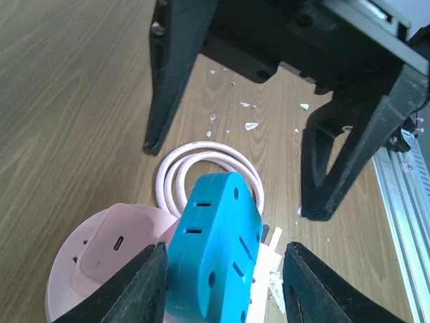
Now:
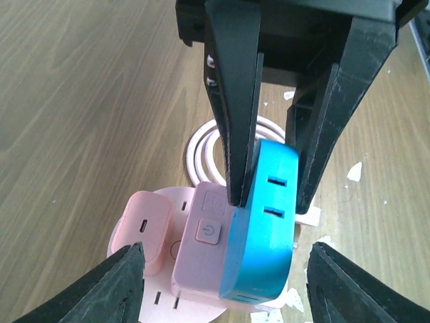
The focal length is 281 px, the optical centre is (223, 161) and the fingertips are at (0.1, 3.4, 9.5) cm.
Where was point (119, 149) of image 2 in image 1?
[66, 160]
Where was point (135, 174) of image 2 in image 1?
[83, 192]
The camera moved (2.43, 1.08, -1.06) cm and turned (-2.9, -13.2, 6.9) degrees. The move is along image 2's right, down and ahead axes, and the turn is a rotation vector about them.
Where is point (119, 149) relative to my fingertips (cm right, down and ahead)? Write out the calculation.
Match in image 1: (66, 160)
Lens distortion: small
Without the rotation = (66, 160) rotated by (2.9, 13.2, -6.9) degrees = (142, 160)
Disparity in x = 142 - 119 = 23 px
Pixels from centre = 142 - 223 = -81 px
Depth = (focal length * move right - pixels from centre * move ahead) / disparity = (281 * 2.43 - (-81) * (-1.06)) / 23 = (682.83 - 85.86) / 23 = 596.97 / 23 = 26.0 cm
Right of the camera = (x - centre x) * depth / focal length = (119 - 223) * 26.0 / 281 = -9.6 cm
Down from the camera = (y - centre y) * depth / focal length = (149 - 161) * 26.0 / 281 = -1.1 cm
Offset = (right, down, depth) - fingertips = (-9.6, -1.1, 26.0) - (0.1, 3.4, 9.5) = (-9.7, -4.5, 16.5) cm
Is that point where the fingertips would close? no
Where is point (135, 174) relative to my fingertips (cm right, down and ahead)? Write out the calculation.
Match in image 1: (83, 192)
Lens distortion: small
Without the rotation = (83, 192) rotated by (2.9, 13.2, -6.9) degrees = (160, 187)
Disparity in x = 160 - 135 = 25 px
Pixels from centre = 160 - 223 = -63 px
Depth = (focal length * move right - pixels from centre * move ahead) / disparity = (281 * 2.43 - (-63) * (-1.06)) / 25 = (682.83 - 66.78) / 25 = 616.05 / 25 = 24.6 cm
Right of the camera = (x - centre x) * depth / focal length = (135 - 223) * 24.6 / 281 = -7.7 cm
Down from the camera = (y - centre y) * depth / focal length = (174 - 161) * 24.6 / 281 = 1.1 cm
Offset = (right, down, depth) - fingertips = (-7.7, 1.1, 24.6) - (0.1, 3.4, 9.5) = (-7.8, -2.3, 15.1) cm
Is that point where the fingertips would close? no
